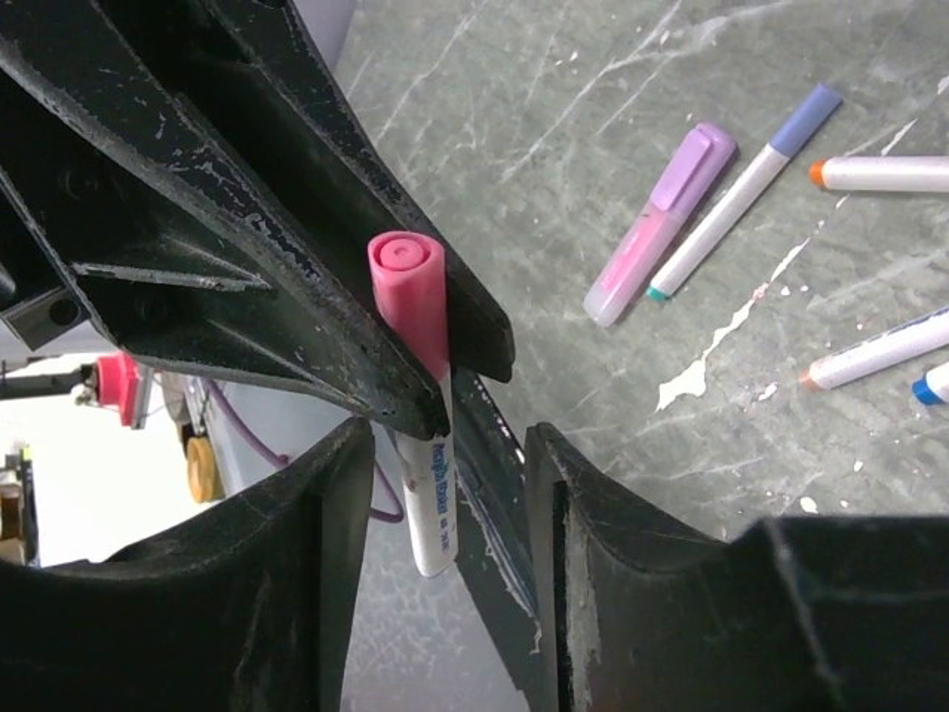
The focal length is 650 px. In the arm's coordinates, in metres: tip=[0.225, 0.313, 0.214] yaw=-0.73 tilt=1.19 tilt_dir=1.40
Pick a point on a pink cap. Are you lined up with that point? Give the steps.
Pink cap: pixel (404, 252)
Spot straight below the gripper: (843, 407)
Error right in the picture ≈ 0.031 m (measured in the arm's xy plane; from this camera angle, the point appears left of the landing spot)
Error up in the picture ≈ 0.034 m
Picture right, in the arm's axes = (cos(yaw), sin(yaw)) = (cos(-0.73), sin(-0.73)) = (0.745, -0.667)
Picture up, in the arm's axes = (-sin(yaw), cos(yaw)) = (0.667, 0.745)
Move = error right · picture right + error up · picture up = 0.031 · (0.745, -0.667) + 0.034 · (0.667, 0.745) = (0.046, 0.005) m
Target = tip + move = (0.225, 0.313) + (0.046, 0.005) = (0.271, 0.318) m
Length of the move = √(0.046² + 0.005²) = 0.046 m
Lined up (within 0.02 m)? 0.046 ≥ 0.02, so no
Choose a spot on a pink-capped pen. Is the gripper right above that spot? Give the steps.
Pink-capped pen: pixel (700, 159)
Spot straight below the gripper: (843, 407)
Error right in the picture ≈ -0.053 m
Error up in the picture ≈ 0.118 m
Picture right, in the arm's axes = (cos(yaw), sin(yaw)) = (cos(-0.73), sin(-0.73)) = (0.745, -0.667)
Picture up, in the arm's axes = (-sin(yaw), cos(yaw)) = (0.667, 0.745)
Move = error right · picture right + error up · picture up = -0.053 · (0.745, -0.667) + 0.118 · (0.667, 0.745) = (0.039, 0.123) m
Target = tip + move = (0.225, 0.313) + (0.039, 0.123) = (0.264, 0.436) m
Length of the move = √(0.039² + 0.123²) = 0.129 m
Lined up (within 0.02 m)? 0.129 ≥ 0.02, so no
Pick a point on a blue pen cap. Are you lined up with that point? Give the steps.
Blue pen cap: pixel (788, 141)
Spot straight below the gripper: (843, 407)
Error right in the picture ≈ -0.015 m
Error up in the picture ≈ 0.117 m
Picture right, in the arm's axes = (cos(yaw), sin(yaw)) = (cos(-0.73), sin(-0.73)) = (0.745, -0.667)
Picture up, in the arm's axes = (-sin(yaw), cos(yaw)) = (0.667, 0.745)
Move = error right · picture right + error up · picture up = -0.015 · (0.745, -0.667) + 0.117 · (0.667, 0.745) = (0.067, 0.097) m
Target = tip + move = (0.225, 0.313) + (0.067, 0.097) = (0.292, 0.410) m
Length of the move = √(0.067² + 0.097²) = 0.118 m
Lined up (within 0.02 m)? 0.118 ≥ 0.02, so no
